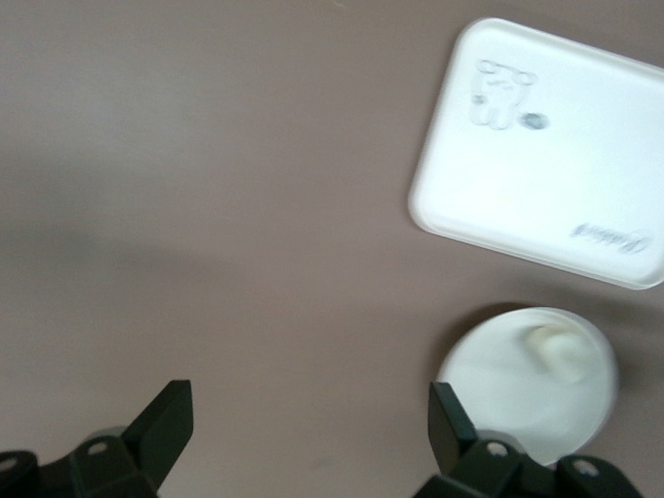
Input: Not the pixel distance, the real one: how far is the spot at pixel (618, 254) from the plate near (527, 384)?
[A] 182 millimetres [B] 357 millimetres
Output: [A]
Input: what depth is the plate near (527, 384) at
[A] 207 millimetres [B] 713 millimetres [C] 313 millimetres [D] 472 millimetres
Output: [D]
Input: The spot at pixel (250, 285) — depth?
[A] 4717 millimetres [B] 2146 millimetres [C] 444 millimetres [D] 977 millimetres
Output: [C]
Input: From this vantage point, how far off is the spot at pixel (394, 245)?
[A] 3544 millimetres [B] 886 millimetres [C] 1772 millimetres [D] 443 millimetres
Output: [D]
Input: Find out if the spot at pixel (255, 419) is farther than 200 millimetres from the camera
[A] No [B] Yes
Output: [B]
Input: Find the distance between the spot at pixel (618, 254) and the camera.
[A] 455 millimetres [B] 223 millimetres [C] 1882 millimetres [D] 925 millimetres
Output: [A]
